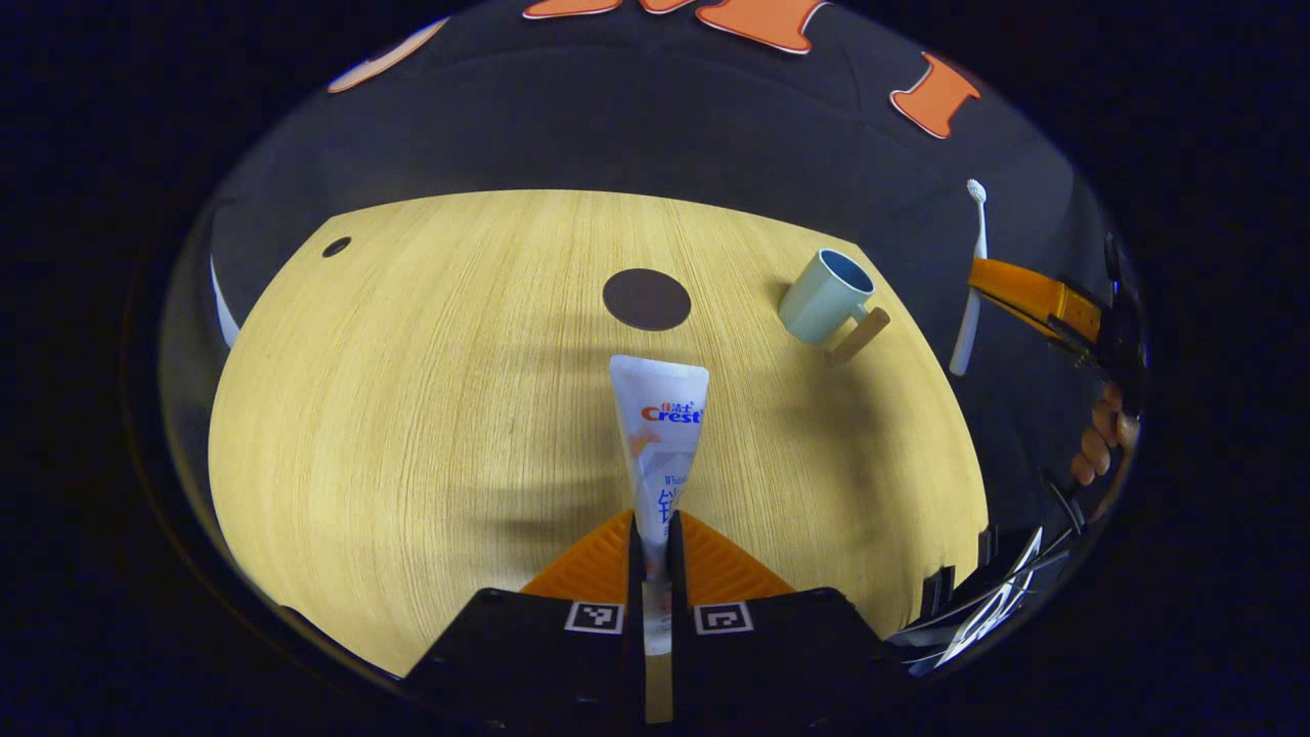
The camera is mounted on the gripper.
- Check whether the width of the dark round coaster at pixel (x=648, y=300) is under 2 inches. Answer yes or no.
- No.
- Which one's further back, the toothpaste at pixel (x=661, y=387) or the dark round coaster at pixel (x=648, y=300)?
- I'd go with the dark round coaster.
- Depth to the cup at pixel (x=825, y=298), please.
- About 0.346 metres.
